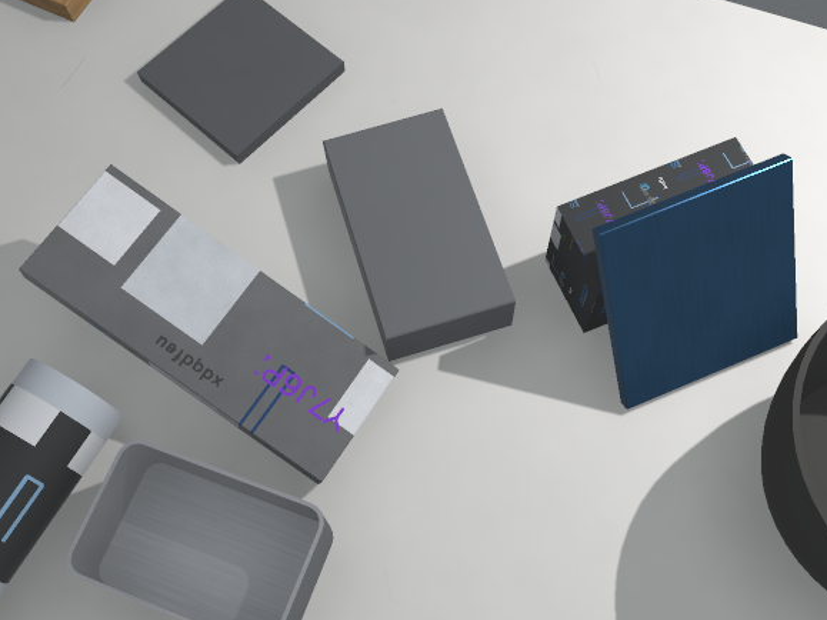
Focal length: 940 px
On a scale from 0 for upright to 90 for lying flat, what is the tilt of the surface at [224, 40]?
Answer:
~90 degrees
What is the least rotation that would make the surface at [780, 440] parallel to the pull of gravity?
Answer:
~2 degrees
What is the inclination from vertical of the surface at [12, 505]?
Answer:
~47 degrees
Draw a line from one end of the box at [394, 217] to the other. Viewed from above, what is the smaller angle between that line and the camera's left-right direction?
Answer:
~73 degrees
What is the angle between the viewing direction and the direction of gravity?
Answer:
~23 degrees
